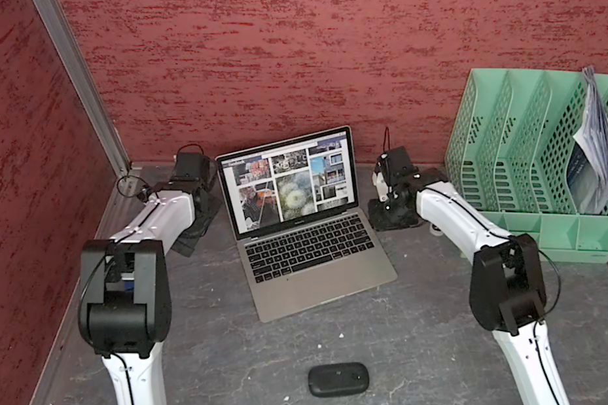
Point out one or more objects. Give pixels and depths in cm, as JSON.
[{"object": "black wireless mouse", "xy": [332, 378], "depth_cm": 86.8}, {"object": "papers in organizer", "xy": [591, 167], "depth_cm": 96.2}]
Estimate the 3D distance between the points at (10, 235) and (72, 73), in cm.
38.4
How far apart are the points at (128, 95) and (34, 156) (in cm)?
27.7
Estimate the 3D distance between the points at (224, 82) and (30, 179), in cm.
43.9
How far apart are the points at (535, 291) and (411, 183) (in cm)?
26.5
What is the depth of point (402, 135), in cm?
119.8
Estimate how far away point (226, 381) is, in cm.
88.1
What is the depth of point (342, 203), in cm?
112.3
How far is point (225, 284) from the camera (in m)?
1.012
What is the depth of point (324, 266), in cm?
103.6
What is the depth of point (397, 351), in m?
0.920
